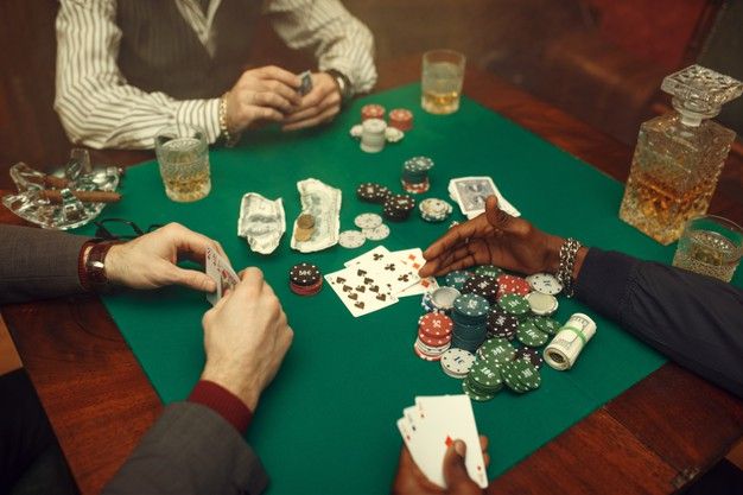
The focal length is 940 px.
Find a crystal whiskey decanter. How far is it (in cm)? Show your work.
Pixel: (679, 156)
Endpoints: (648, 234), (712, 70)
Size in the image = √((712 - 648)² + (234 - 70)²) = 176 px
Physical size ≈ 22.1 cm
Depth = focal length · physical size / size in the image = 940 · 22.1 / 176 = 118.0 cm
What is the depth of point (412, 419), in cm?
92.2
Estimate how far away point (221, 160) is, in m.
1.328
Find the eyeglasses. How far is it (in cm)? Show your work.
Pixel: (120, 229)
Endpoints: (95, 229), (162, 226)
Size in the image = √((162 - 95)² + (229 - 226)²) = 67 px
Physical size ≈ 8.4 cm
Depth = focal length · physical size / size in the image = 940 · 8.4 / 67 = 117.9 cm
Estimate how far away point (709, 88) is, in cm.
113.7
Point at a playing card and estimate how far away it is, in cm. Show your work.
Pixel: (444, 433)
Endpoints: (432, 397), (481, 487)
Size in the image = √((481 - 432)² + (487 - 397)²) = 102 px
Physical size ≈ 10.1 cm
Depth = focal length · physical size / size in the image = 940 · 10.1 / 102 = 93.1 cm
